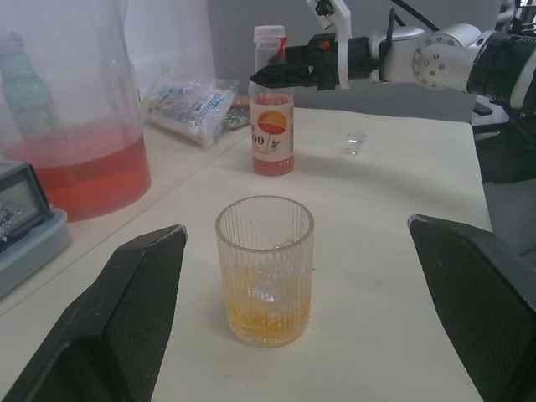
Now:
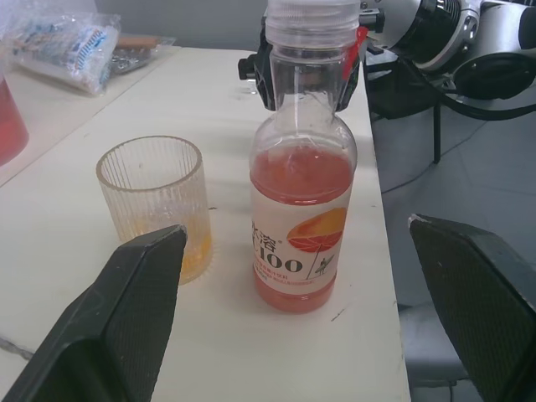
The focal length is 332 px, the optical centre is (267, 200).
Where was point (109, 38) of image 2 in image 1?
[226, 99]
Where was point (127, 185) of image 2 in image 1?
[238, 240]
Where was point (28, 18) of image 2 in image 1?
[164, 83]
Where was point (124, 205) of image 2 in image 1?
[236, 261]
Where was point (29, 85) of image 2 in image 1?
[156, 137]
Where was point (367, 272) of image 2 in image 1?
hidden
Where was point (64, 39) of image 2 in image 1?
[189, 101]
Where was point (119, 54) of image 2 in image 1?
[231, 112]
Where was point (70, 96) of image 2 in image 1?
[187, 148]
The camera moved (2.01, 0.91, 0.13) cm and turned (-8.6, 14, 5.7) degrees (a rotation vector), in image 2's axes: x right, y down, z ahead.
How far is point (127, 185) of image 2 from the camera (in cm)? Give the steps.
In image 1: (238, 240)
Lens distortion: small
Corrected for the turn = (238, 240) rotated by (8.6, -14, -5.7) degrees = (155, 198)
Parallax in x = 155 - 127 = 28 px
Pixels from centre = 155 - 267 = -112 px
Depth = (focal length * move right - pixels from centre * move ahead) / parallax = (332 * 2.01 - (-112) * 0.13) / 28 = (667.32 - (-14.56)) / 28 = 681.88 / 28 = 24.4 cm
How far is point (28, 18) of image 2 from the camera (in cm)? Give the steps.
In image 1: (164, 83)
Lens distortion: small
Corrected for the turn = (164, 83) rotated by (8.6, -14, -5.7) degrees = (37, 22)
Parallax in x = 37 - 28 = 9 px, too small to triangulate
Depth: about 56.8 cm
